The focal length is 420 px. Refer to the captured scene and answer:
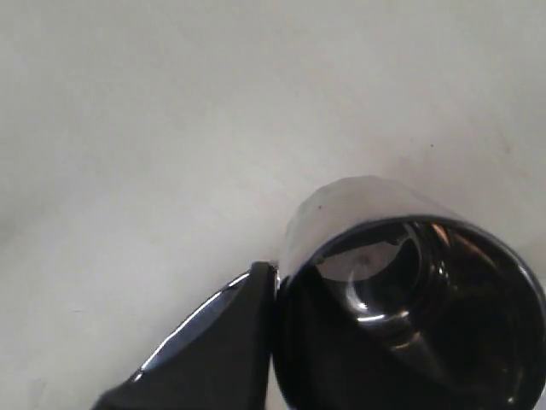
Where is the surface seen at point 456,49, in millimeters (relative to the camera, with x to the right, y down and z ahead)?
(129, -96, 296)

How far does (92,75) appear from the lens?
0.286m

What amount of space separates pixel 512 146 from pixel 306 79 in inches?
5.79

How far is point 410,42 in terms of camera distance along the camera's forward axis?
0.970 feet

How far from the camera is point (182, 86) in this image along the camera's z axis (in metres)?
0.286

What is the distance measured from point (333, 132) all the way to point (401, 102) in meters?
0.051

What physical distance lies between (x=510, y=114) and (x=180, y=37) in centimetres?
23.3

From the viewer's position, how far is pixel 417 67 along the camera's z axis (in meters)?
0.293

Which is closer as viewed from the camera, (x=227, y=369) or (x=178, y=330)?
(x=227, y=369)

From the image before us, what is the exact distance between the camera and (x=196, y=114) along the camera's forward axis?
28.4 cm

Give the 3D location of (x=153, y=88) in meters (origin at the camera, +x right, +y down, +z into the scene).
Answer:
(-0.081, -0.068, 0.286)

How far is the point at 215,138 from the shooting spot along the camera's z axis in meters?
0.282

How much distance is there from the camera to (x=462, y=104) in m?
0.291

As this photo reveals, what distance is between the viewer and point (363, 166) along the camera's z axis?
28.2 centimetres

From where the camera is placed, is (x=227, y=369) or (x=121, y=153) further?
(x=121, y=153)

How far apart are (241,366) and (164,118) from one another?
238mm

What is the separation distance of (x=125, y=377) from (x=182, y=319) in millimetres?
48

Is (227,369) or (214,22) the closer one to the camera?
(227,369)

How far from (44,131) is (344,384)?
0.916ft

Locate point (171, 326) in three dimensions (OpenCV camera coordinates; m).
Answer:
(-0.063, 0.087, 0.266)

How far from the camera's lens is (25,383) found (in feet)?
0.854
